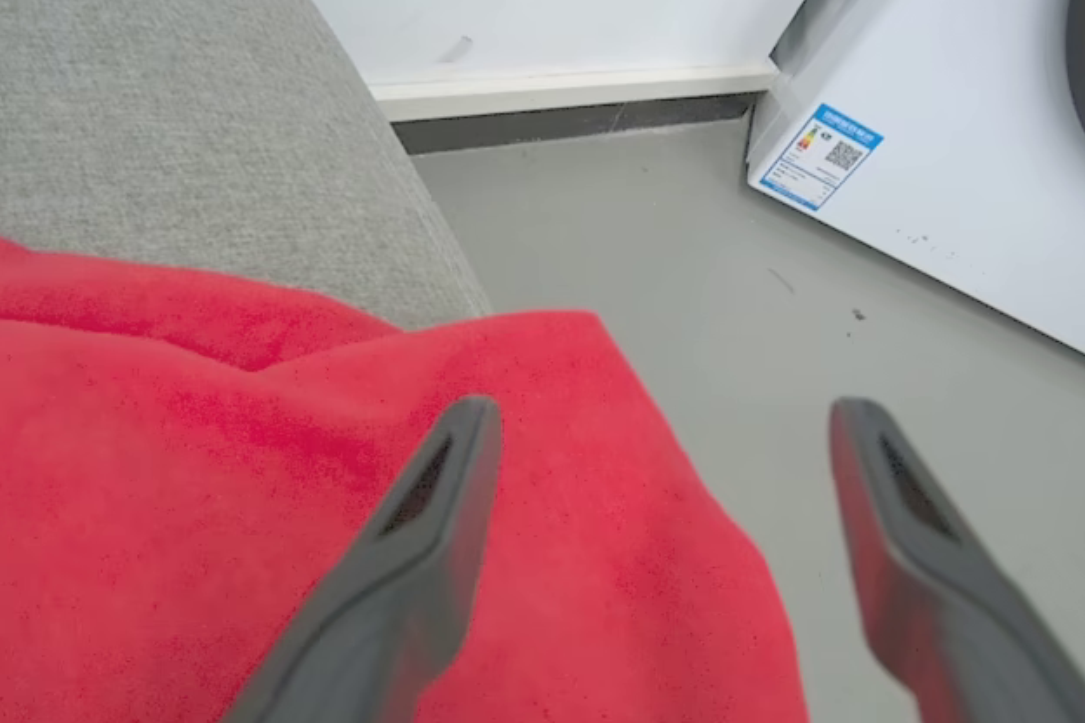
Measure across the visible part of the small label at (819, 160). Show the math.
Actual size ≈ 9.8 cm
Endpoints: (788, 199), (852, 121)
Size in pixels = √((852 - 788)² + (199 - 121)²) = 101 px
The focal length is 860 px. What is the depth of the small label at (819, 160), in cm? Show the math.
Distance = focal length × actual size / size in pixels = 860 × 9.8 / 101 = 83.4 cm
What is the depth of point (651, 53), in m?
0.74
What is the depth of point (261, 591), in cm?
12.8
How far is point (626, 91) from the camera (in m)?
0.76
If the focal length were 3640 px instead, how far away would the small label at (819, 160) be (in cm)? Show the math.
Distance = focal length × actual size / size in pixels = 3640 × 9.8 / 101 = 353.2 cm
